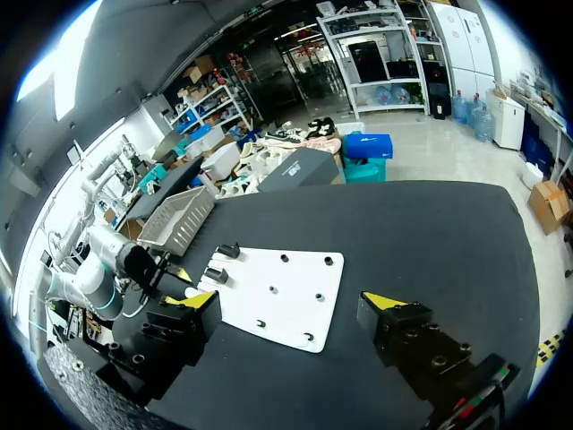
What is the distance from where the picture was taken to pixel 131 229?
207.4cm

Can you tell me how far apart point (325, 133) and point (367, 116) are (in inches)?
77.37

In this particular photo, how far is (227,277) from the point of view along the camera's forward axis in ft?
1.14

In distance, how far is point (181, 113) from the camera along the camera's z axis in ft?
11.05

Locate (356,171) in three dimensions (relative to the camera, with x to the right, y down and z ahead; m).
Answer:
(0.438, -0.353, 1.157)

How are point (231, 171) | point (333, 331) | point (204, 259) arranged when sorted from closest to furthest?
point (333, 331) → point (204, 259) → point (231, 171)

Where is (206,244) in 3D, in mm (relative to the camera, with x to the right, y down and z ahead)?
(-232, 53, 485)

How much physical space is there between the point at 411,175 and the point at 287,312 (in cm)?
160.4

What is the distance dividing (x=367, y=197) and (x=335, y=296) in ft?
0.70

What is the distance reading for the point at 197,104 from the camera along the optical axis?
3020mm

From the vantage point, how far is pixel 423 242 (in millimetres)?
247

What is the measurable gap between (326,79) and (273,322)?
4.72m

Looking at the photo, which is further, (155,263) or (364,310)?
(155,263)

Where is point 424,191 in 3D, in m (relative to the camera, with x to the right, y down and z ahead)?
(0.270, -0.068, 0.305)

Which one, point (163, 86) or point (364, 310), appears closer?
point (364, 310)

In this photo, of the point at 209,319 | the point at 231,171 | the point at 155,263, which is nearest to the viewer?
the point at 209,319

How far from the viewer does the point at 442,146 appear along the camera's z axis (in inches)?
54.87

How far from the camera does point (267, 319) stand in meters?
0.27

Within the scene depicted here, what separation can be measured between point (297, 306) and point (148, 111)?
5565mm

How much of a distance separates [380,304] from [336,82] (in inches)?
184.35

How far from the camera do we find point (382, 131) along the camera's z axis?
1.98 m

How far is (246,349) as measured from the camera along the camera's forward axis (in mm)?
249

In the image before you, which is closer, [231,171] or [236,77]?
[231,171]
